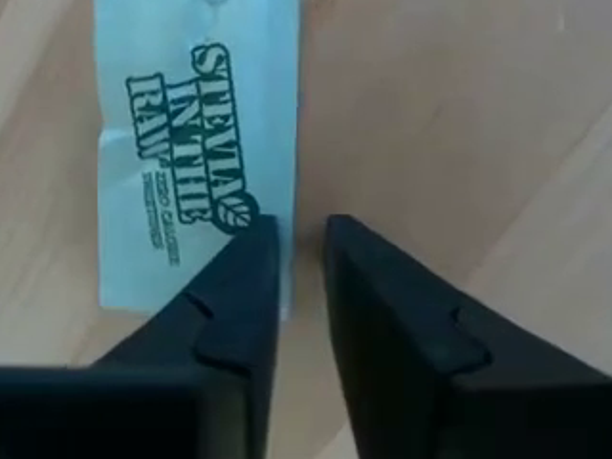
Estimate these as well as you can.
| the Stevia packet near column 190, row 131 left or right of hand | left |
